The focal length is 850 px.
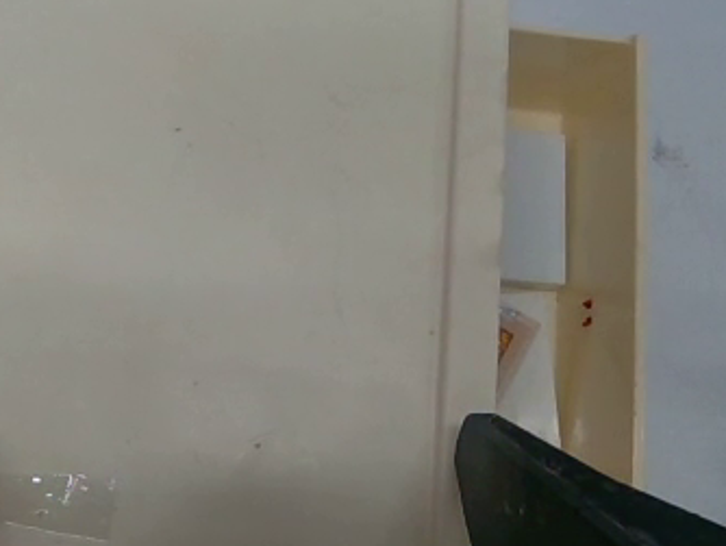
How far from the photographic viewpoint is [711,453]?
415 mm

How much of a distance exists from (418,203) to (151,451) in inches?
2.72

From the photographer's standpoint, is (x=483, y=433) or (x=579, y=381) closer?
(x=483, y=433)

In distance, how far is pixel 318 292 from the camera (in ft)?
0.526

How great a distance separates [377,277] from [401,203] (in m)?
0.016

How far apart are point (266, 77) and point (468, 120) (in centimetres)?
4.1

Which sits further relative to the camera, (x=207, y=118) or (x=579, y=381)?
(x=579, y=381)

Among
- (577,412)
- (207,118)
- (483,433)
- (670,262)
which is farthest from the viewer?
(670,262)

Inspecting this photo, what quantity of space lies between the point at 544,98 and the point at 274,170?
0.929 ft

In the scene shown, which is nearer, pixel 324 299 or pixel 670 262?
pixel 324 299

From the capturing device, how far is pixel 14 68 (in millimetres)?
163

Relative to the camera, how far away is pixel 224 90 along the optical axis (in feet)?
0.552

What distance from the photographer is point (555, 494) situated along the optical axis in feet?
0.356

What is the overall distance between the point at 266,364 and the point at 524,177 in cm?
30.0

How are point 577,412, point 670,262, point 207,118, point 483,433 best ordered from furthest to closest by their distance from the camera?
point 670,262, point 577,412, point 207,118, point 483,433

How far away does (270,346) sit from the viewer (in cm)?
15.6

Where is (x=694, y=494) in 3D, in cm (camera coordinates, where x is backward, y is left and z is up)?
(-40.9, -15.2, -10.3)

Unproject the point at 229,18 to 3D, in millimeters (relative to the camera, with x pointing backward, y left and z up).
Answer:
(-172, 27, 51)

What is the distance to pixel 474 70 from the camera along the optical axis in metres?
0.177

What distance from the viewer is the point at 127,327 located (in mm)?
153

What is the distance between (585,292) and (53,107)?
0.282 meters

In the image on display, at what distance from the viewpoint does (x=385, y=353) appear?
0.159 meters

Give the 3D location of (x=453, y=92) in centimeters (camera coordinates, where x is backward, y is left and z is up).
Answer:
(-17.5, -1.7, 3.5)
